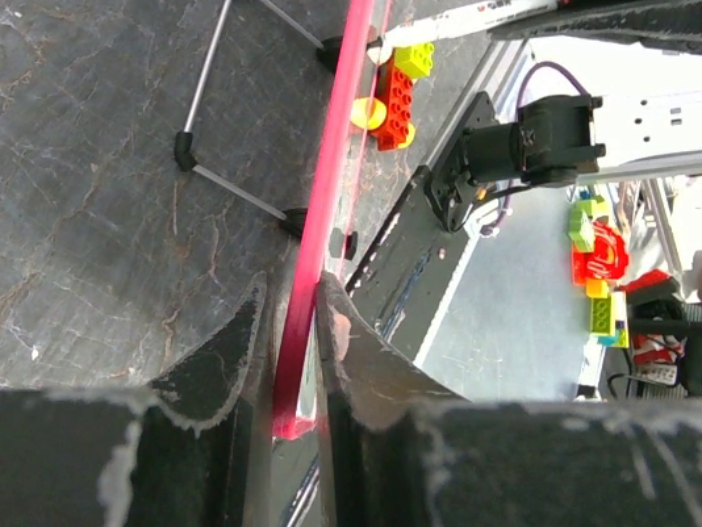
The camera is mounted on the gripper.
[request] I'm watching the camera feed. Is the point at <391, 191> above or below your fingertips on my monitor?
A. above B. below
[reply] A.
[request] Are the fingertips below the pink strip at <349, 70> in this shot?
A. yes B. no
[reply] A.
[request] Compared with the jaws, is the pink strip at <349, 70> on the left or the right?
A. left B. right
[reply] B.
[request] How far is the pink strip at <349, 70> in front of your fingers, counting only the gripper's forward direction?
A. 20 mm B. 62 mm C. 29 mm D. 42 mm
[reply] D.
